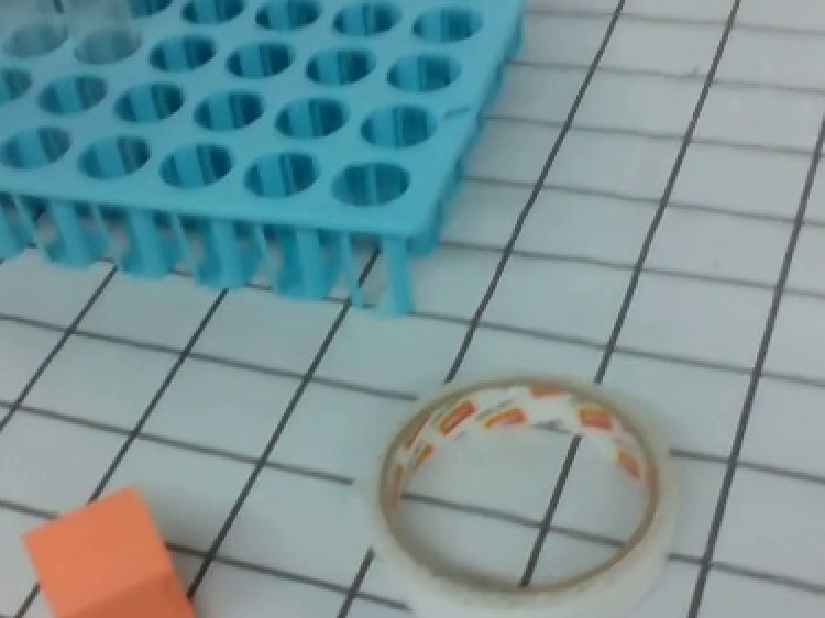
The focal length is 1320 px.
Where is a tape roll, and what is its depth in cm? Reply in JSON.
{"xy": [471, 605], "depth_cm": 37.3}
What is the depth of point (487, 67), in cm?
48.8
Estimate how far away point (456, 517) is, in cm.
41.5
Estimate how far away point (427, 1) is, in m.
0.523
